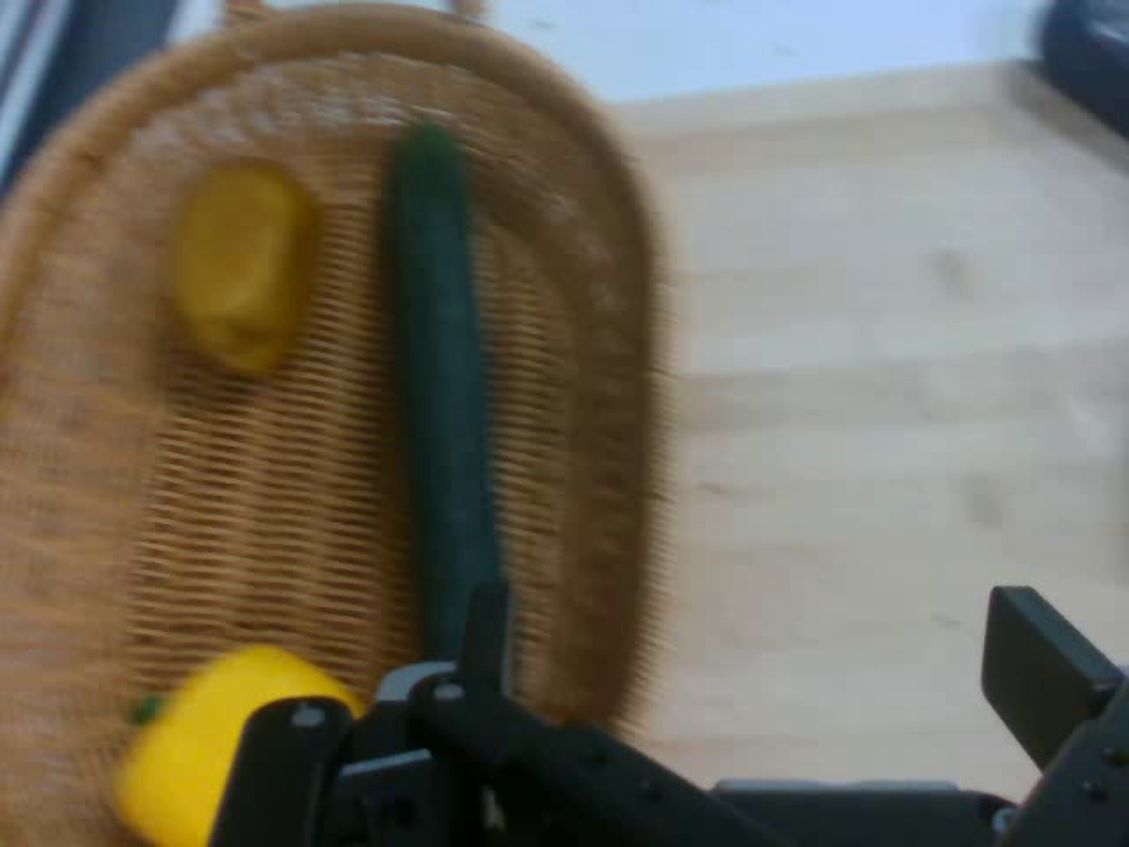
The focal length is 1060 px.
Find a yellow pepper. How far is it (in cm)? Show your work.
Location: (244, 239)
Edges: (228, 367), (257, 163)
Size in pixels = √((257 - 228)² + (367 - 163)²) = 206 px
True size ≈ 8.2 cm
Depth = focal length · true size / size in pixels = 1060 · 8.2 / 206 = 42.2 cm
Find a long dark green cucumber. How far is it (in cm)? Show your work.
Location: (456, 547)
Edges: (399, 394), (485, 388)
Size in pixels = √((485 - 399)² + (394 - 388)²) = 86 px
True size ≈ 3.3 cm
Depth = focal length · true size / size in pixels = 1060 · 3.3 / 86 = 40.7 cm
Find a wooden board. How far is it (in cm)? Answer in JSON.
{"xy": [900, 246], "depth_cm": 45.3}
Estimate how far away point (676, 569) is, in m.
0.414
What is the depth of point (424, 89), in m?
0.449
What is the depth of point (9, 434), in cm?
41.7
